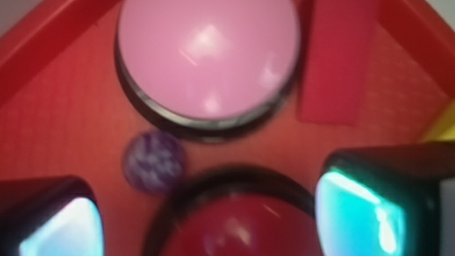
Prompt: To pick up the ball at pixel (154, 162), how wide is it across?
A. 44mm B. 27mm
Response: B. 27mm

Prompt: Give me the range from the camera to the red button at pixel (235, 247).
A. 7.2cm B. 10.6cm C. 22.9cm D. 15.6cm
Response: B. 10.6cm

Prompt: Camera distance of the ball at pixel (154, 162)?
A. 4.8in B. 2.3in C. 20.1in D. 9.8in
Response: A. 4.8in

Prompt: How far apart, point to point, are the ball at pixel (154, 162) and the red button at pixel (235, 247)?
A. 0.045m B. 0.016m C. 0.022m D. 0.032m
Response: A. 0.045m

